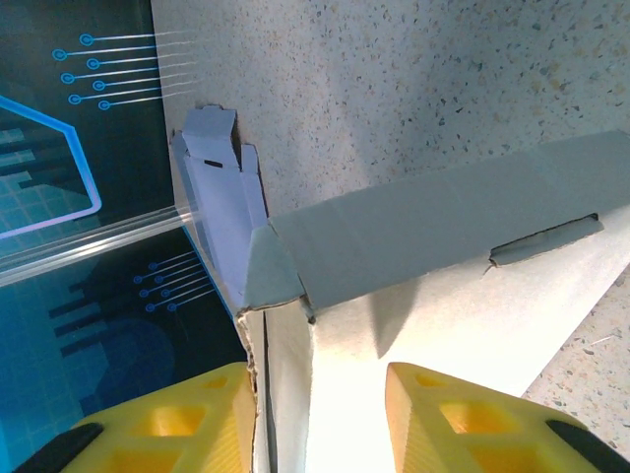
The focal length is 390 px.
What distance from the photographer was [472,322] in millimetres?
106

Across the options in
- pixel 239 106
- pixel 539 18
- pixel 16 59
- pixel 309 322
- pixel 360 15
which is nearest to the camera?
pixel 309 322

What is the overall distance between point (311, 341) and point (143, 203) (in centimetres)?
86.7

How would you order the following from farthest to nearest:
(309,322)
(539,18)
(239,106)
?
(239,106)
(539,18)
(309,322)

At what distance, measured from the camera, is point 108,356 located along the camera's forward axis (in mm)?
729

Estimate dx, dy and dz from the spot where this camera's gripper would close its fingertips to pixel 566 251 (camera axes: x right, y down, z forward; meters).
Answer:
(0.066, -0.032, 0.010)

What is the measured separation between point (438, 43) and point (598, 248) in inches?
4.61

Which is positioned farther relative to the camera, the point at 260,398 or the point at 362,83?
the point at 362,83

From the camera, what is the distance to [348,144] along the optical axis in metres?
0.26

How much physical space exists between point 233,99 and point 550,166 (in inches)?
13.68

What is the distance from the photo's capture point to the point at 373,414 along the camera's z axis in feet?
0.37

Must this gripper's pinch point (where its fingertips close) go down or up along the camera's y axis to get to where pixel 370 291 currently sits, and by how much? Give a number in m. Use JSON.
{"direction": "up", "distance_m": 0.025}

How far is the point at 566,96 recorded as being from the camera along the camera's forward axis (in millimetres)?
141

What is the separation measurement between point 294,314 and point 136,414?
3.3 centimetres

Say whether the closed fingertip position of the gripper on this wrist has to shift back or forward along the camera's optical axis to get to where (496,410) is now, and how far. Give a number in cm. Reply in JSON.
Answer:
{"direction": "back", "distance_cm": 2.4}

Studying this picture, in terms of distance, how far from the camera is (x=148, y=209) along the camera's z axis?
0.87m

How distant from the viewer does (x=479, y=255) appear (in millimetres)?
85

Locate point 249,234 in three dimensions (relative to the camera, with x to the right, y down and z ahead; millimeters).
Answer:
(-78, -8, 453)

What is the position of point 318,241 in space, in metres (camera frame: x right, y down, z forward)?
(0.000, 0.000, 0.083)

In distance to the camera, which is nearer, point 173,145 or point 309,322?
point 309,322

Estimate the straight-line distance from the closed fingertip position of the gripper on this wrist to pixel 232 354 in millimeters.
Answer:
741

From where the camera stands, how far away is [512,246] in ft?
0.29

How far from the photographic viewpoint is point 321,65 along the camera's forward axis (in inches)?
10.05

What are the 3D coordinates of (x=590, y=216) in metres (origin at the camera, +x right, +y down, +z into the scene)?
(0.069, -0.006, 0.096)

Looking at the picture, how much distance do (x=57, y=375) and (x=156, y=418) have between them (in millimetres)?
791

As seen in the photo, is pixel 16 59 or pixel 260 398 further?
pixel 16 59

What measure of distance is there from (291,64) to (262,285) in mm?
248
